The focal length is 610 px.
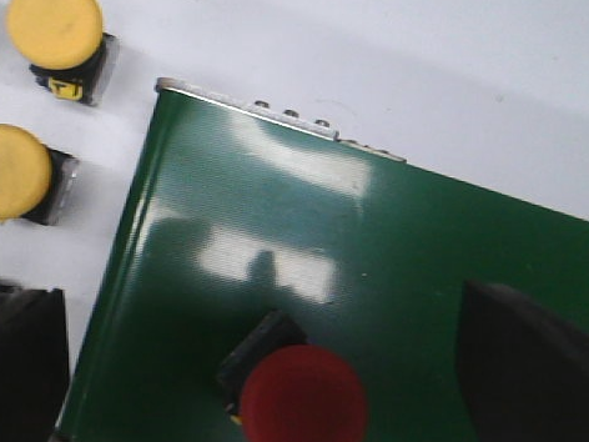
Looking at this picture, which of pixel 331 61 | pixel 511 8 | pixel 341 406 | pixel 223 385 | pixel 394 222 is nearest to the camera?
pixel 341 406

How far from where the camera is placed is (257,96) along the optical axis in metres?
0.328

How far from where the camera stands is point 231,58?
1.068ft

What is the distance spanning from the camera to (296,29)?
33.3 cm

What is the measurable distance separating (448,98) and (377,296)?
0.456 ft

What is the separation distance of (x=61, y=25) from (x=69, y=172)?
7.9 cm

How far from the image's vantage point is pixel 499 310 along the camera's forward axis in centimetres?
9.9

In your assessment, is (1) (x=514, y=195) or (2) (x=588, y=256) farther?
(1) (x=514, y=195)

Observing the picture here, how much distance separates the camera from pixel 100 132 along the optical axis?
1.026 ft

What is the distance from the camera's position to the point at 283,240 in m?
0.261

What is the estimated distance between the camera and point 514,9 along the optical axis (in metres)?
0.359

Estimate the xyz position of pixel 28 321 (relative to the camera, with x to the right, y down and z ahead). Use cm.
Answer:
(-4.1, 1.5, 9.3)

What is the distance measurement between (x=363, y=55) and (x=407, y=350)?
6.42 inches

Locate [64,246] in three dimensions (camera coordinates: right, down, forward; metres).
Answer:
(-0.117, 0.013, 0.309)

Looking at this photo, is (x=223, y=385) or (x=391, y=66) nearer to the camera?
(x=223, y=385)

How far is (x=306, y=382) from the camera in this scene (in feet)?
0.606

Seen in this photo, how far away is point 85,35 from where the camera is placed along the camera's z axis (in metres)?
0.242

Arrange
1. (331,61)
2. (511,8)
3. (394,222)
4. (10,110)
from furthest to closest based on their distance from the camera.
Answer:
1. (511,8)
2. (331,61)
3. (10,110)
4. (394,222)

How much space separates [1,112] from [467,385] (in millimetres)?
277

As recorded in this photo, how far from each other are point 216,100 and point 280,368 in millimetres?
121

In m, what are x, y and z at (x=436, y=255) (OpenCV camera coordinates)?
(0.062, 0.015, 0.273)

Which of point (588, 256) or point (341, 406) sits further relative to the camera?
point (588, 256)

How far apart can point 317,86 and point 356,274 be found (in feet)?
0.389
